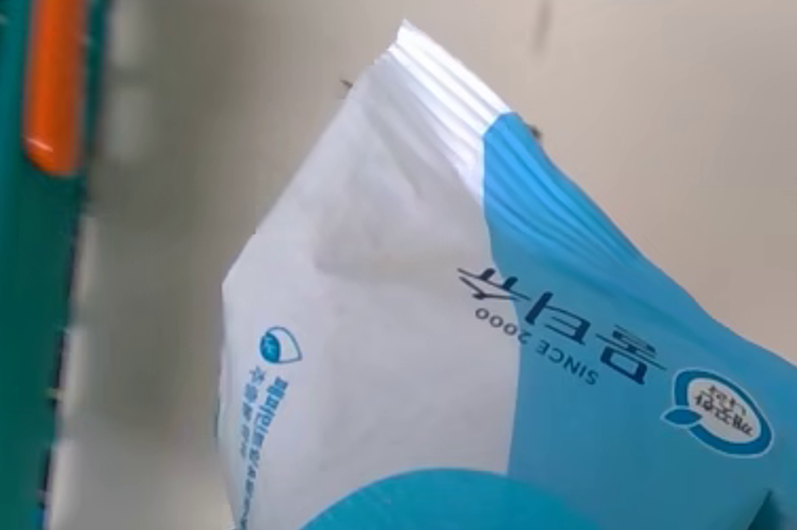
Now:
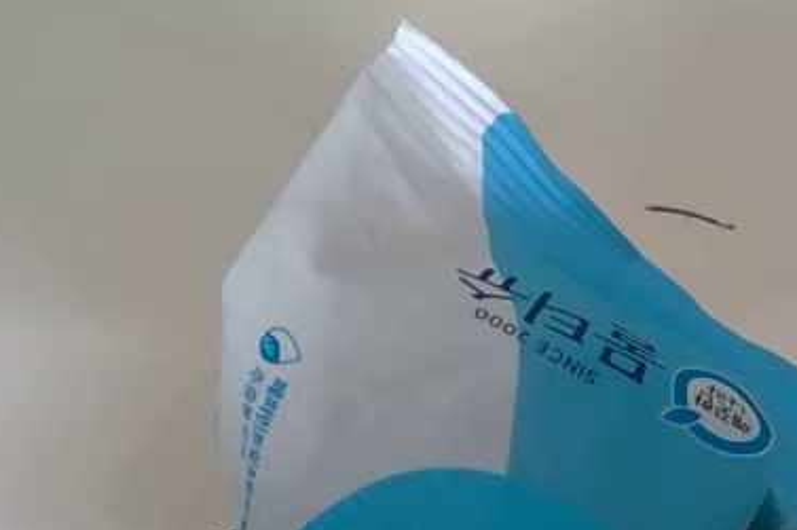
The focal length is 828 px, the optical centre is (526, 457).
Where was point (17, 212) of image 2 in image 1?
hidden
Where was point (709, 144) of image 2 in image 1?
out of view
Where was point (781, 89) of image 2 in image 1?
out of view
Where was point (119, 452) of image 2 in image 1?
out of view
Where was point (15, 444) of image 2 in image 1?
out of view
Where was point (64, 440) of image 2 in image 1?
out of view
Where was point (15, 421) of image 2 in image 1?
out of view
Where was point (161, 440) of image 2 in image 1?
out of view
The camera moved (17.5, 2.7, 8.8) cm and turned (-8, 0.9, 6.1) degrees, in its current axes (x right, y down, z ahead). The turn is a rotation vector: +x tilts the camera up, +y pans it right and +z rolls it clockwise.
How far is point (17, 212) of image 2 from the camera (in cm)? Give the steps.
Same point in image 1: hidden, so can't triangulate
Estimated depth ≈ 18.2 cm
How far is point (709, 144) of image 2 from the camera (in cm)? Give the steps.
Same point in image 1: out of view, so can't triangulate
Estimated depth ≈ 20.4 cm
